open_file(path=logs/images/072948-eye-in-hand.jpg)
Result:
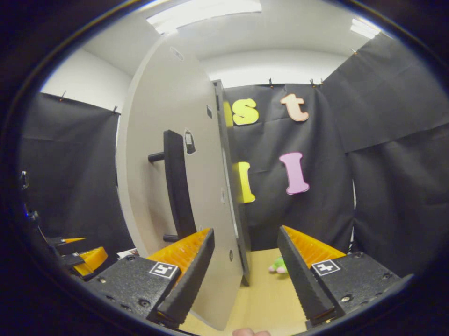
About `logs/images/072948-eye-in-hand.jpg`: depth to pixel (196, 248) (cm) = 11
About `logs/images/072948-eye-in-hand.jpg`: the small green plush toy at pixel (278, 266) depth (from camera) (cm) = 44
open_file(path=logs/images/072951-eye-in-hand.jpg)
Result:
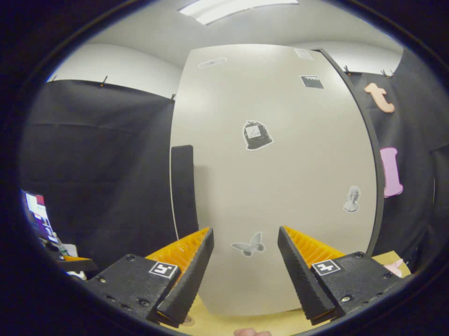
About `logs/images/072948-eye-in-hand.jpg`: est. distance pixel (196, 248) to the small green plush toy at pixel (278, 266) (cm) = 55
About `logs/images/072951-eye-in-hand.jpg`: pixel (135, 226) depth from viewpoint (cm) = 60
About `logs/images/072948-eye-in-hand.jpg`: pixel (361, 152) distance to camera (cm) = 60
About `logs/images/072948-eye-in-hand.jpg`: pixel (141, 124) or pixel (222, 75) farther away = pixel (222, 75)
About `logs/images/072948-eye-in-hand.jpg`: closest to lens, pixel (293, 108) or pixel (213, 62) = pixel (293, 108)
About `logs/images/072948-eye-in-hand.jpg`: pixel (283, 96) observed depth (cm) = 90
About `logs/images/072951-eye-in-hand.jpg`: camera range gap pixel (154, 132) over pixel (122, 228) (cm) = 28
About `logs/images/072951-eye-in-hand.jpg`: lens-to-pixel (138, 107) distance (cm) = 97
